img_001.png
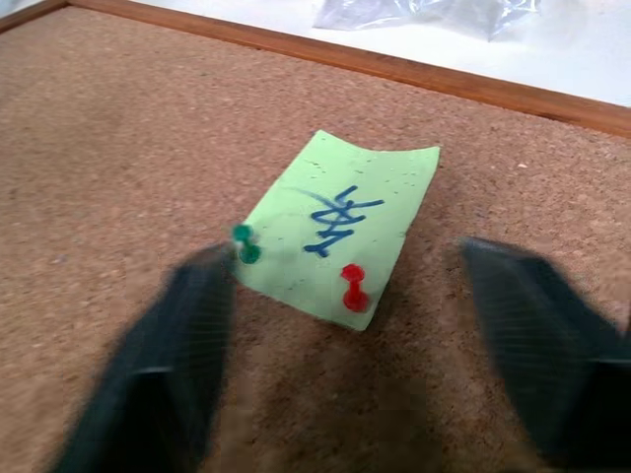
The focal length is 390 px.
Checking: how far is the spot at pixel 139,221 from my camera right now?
129 millimeters
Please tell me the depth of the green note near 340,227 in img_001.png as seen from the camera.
121 millimeters
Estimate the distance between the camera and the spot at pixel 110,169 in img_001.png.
149 millimeters
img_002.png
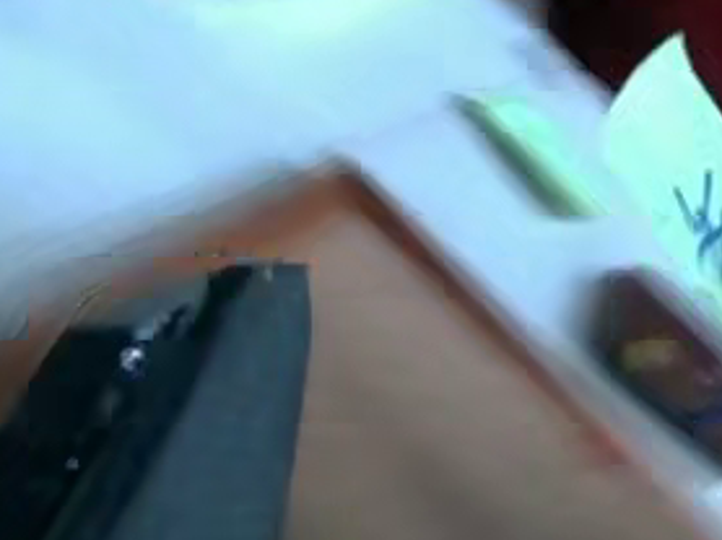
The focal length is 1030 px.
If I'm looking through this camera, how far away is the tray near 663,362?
398 millimeters
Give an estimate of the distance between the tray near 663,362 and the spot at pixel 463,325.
98 millimeters
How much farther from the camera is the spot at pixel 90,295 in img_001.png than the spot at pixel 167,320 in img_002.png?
32 millimeters
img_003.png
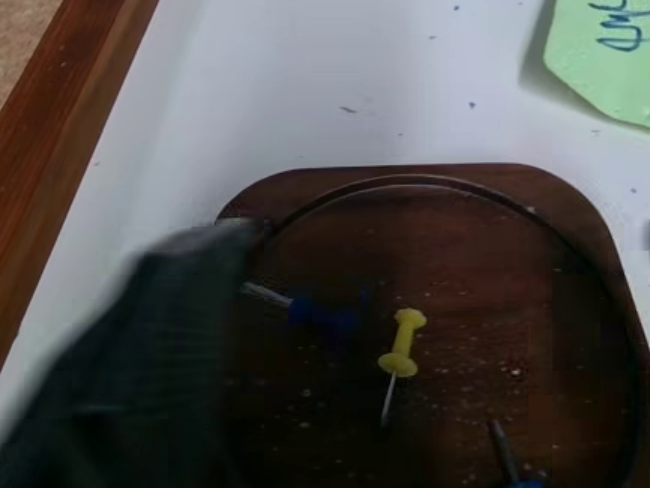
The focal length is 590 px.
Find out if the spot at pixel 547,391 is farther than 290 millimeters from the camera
nope
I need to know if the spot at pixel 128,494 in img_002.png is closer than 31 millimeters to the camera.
nope
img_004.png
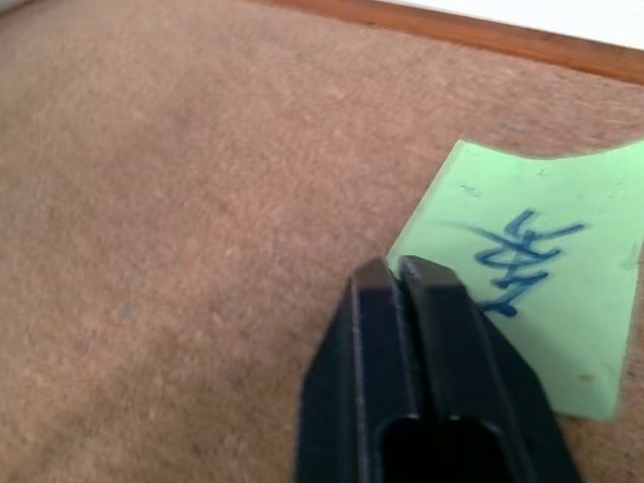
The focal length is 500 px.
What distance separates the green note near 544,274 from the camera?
100 millimeters
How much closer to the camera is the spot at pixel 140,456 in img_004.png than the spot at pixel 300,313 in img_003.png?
65 millimeters
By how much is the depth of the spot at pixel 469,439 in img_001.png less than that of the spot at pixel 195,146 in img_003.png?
108 millimeters
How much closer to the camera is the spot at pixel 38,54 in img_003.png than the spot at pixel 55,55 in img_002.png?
149 millimeters
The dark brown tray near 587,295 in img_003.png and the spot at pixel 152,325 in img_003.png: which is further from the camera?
the dark brown tray near 587,295 in img_003.png
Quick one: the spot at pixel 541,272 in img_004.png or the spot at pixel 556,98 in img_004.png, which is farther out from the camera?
the spot at pixel 556,98 in img_004.png
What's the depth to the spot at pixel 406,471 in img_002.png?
287 millimeters
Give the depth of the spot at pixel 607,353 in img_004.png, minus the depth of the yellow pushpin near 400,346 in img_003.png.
-61 millimeters
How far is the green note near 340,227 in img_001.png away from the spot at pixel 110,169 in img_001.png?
93 millimeters
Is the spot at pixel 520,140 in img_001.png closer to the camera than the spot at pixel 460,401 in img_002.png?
yep
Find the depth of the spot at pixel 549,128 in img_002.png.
501 millimeters
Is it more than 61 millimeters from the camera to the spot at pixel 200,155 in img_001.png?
yep
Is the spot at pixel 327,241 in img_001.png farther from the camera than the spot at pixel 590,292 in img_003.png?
nope
